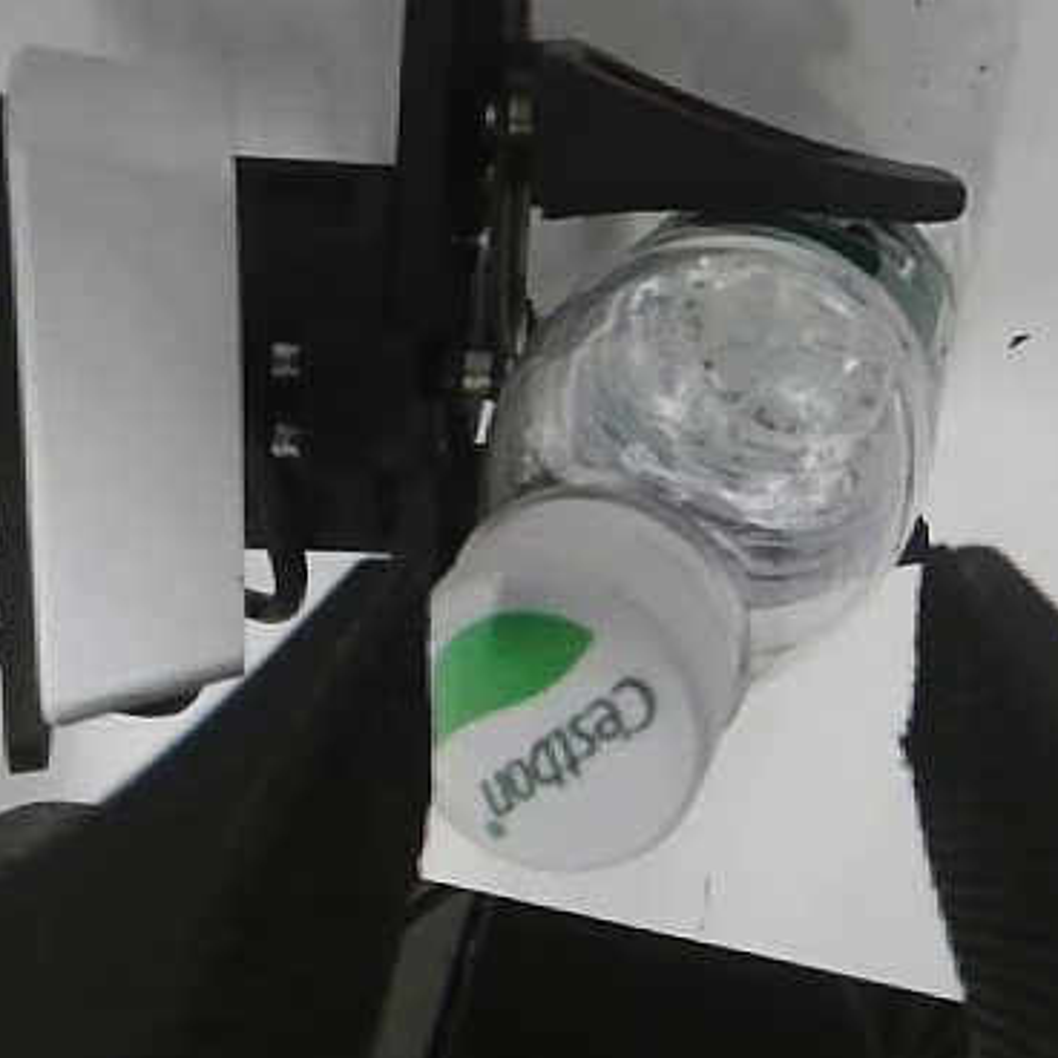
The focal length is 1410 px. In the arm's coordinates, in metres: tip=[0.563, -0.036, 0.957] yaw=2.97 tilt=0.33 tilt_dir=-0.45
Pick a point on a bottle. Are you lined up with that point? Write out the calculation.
Bottle: pixel (717, 424)
Spot straight below the gripper: (702, 606)
Gap right in the picture ≈ -0.015 m
Gap up in the picture ≈ -0.008 m (as if seen from straight overhead; perspective puts the point's pixel above the landing spot)
Picture right, in the arm's axes = (cos(yaw), sin(yaw)) = (cos(2.97), sin(2.97)) = (-0.985, 0.171)
Picture up, in the arm's axes = (-sin(yaw), cos(yaw)) = (-0.171, -0.985)
Move = gap right × picture right + gap up × picture up = -0.015 × (-0.985, 0.171) + (-0.008) × (-0.171, -0.985) = (0.016, 0.005) m
Target = tip + move = (0.563, -0.036) + (0.016, 0.005) = (0.579, -0.031) m
Distance to move = √(0.016² + 0.005²) = 0.017 m
Lined up (within 0.02 m)? 0.017 < 0.02, so yes
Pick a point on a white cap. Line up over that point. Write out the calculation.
White cap: pixel (587, 628)
Spot straight below the gripper: (702, 606)
Gap right in the picture ≈ -0.009 m
Gap up in the picture ≈ -0.001 m
Picture right, in the arm's axes = (cos(yaw), sin(yaw)) = (cos(2.97), sin(2.97)) = (-0.985, 0.171)
Picture up, in the arm's axes = (-sin(yaw), cos(yaw)) = (-0.171, -0.985)
Move = gap right × picture right + gap up × picture up = -0.009 × (-0.985, 0.171) + (-0.001) × (-0.171, -0.985) = (0.009, -0.001) m
Target = tip + move = (0.563, -0.036) + (0.009, -0.001) = (0.572, -0.037) m
Distance to move = √(0.009² + (-0.001)²) = 0.009 m
Lined up before the move (within 0.02 m)? 0.009 < 0.02, so yes
